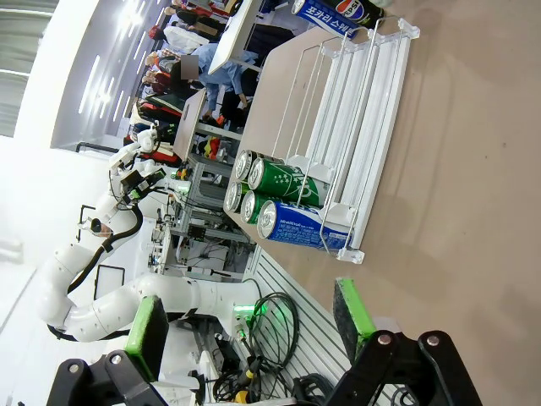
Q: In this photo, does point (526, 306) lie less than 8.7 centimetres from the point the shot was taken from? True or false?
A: false
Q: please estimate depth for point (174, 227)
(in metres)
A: 2.792 metres
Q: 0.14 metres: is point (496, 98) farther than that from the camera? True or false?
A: true
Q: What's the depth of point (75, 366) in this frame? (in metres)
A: 0.083 metres
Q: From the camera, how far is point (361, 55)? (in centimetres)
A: 50.5 centimetres
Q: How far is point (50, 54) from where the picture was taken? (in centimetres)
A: 311.2 centimetres
